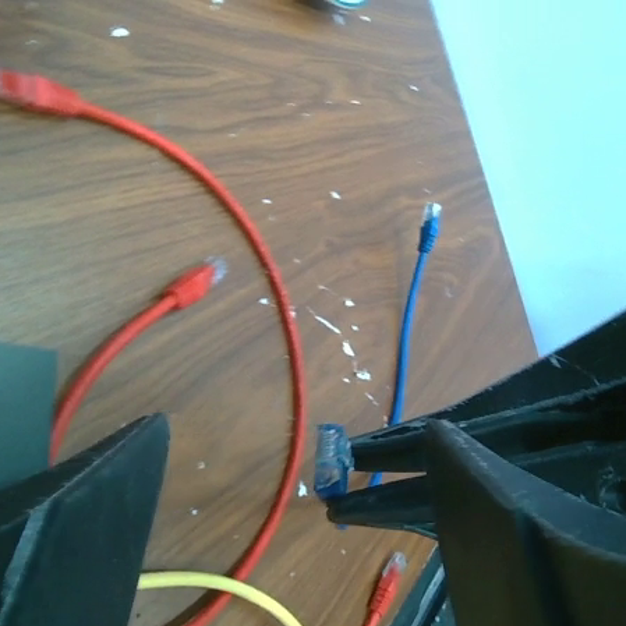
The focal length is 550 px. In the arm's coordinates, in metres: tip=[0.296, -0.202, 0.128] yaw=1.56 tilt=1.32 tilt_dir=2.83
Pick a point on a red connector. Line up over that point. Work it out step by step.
Red connector: at (31, 91)
Where the gripper would land: (80, 461)
Gap right in the image: about -0.053 m
Gap up in the image: about 0.143 m
Image right, in the arm's axes = (cos(yaw), sin(yaw)) = (cos(1.56), sin(1.56)) = (0.011, 1.000)
Image up, in the arm's axes = (-sin(yaw), cos(yaw)) = (-1.000, 0.011)
Move = gap right * image right + gap up * image up = -0.053 * (0.011, 1.000) + 0.143 * (-1.000, 0.011) = (-0.144, -0.051) m
New position = tip + move = (0.296, -0.202) + (-0.144, -0.051) = (0.152, -0.253) m
Distance to move = sqrt((-0.144)^2 + (-0.051)^2) = 0.153 m
Lined up before the move (within 0.02 m)? 0.153 >= 0.02, so no
